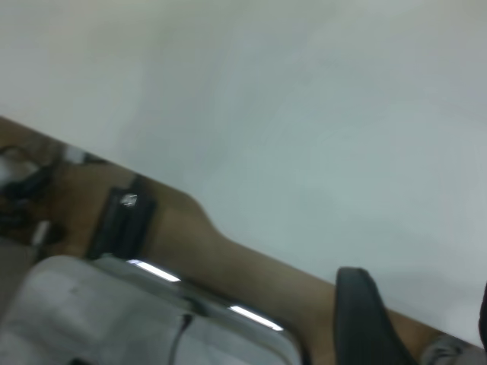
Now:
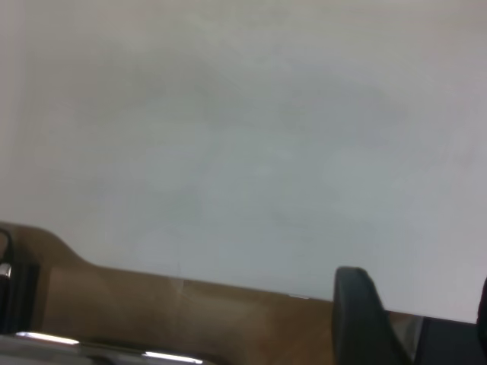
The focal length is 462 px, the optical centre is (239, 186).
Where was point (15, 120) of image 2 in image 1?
[185, 101]
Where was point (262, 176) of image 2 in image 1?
[396, 202]
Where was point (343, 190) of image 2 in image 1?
[478, 236]
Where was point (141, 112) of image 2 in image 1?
[294, 116]
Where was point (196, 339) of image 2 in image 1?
[279, 307]
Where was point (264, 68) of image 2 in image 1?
[425, 95]
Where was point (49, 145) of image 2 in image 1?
[209, 130]
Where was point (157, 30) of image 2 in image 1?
[326, 39]
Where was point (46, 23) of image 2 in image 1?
[227, 15]
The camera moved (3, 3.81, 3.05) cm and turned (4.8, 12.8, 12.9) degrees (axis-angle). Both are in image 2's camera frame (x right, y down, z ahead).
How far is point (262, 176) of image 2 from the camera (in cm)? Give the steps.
Same point in image 1: (396, 202)
Lens distortion: small
Corrected for the turn = (396, 202) rotated by (-4.8, -12.8, -12.9) degrees = (292, 216)
Parallax in y = 216 − 176 = 40 px
Pixels from centre = 216 − 186 = 30 px
Depth = (focal length × move down − pixels from centre × move ahead) ÷ parallax = (462 × 3.81 − 30 × 3.05) ÷ 40 = (1760.22 − 91.5) ÷ 40 = 1668.72 ÷ 40 = 41.7 cm
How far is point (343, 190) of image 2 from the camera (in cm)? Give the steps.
Same point in image 1: (478, 236)
Lens distortion: small
Corrected for the turn = (478, 236) rotated by (-4.8, -12.8, -12.9) degrees = (370, 230)
Parallax in y = 230 − 190 = 40 px
Pixels from centre = 230 − 186 = 44 px
Depth = (focal length × move down − pixels from centre × move ahead) ÷ parallax = (462 × 3.81 − 44 × 3.05) ÷ 40 = (1760.22 − 134.2) ÷ 40 = 1626.02 ÷ 40 = 40.7 cm
